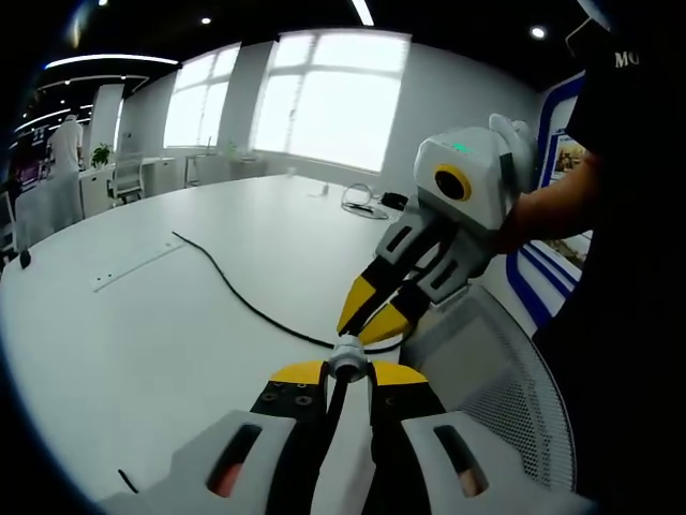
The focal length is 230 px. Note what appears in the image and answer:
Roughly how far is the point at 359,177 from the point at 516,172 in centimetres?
238.2

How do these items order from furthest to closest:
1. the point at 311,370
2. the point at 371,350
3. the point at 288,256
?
1. the point at 288,256
2. the point at 371,350
3. the point at 311,370

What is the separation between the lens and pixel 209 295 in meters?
0.368

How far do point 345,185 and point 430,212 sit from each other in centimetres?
236.6

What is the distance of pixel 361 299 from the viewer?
0.178 m

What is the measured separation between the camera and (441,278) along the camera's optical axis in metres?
0.159

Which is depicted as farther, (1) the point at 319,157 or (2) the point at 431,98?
(1) the point at 319,157

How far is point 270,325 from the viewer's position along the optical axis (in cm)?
35.0

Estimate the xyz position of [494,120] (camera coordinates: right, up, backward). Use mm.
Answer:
(107, 101, -114)

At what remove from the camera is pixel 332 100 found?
6.982 feet

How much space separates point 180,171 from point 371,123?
311.7 centimetres

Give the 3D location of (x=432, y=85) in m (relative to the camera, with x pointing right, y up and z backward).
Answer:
(0.883, 1.796, -1.690)

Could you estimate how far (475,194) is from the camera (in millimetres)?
120

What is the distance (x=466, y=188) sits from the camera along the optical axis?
0.119 metres

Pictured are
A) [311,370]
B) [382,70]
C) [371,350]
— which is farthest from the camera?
[382,70]

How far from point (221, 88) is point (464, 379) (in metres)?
4.194

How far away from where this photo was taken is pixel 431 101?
5.797 feet

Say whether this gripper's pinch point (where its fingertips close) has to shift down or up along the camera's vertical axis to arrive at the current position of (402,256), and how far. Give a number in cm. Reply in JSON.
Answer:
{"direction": "up", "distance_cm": 6.1}

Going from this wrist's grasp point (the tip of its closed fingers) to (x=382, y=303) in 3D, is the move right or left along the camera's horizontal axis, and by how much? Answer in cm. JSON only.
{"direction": "right", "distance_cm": 2.6}

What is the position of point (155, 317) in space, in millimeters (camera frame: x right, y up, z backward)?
(-323, -96, -275)

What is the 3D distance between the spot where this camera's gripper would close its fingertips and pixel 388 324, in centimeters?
5.5

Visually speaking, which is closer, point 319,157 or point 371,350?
point 371,350

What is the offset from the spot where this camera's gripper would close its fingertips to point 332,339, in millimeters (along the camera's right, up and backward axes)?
(-26, -72, -242)

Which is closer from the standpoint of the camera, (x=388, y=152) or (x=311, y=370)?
(x=311, y=370)

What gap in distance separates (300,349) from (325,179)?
2.393 meters

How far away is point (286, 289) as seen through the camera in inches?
17.83

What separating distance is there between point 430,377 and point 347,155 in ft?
8.044
